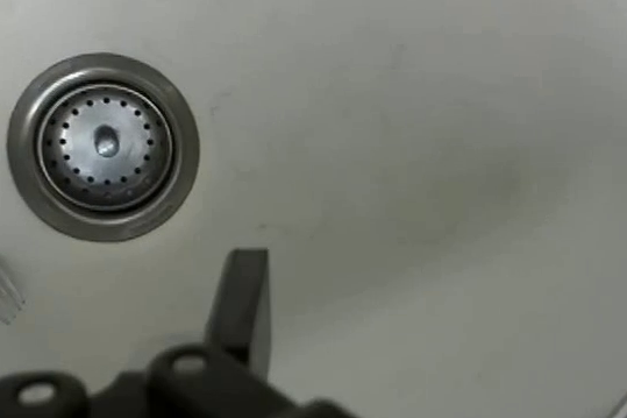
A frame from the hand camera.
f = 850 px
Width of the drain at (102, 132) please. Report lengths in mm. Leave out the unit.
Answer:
113
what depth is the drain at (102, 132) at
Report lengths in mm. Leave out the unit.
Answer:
518
